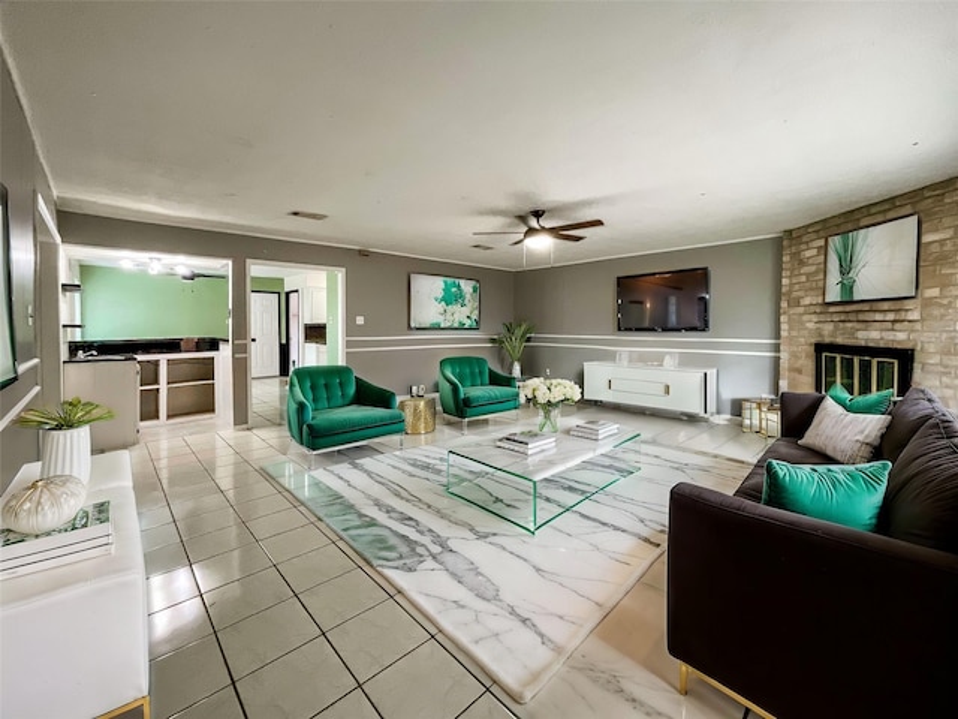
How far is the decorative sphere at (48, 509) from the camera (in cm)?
135.3
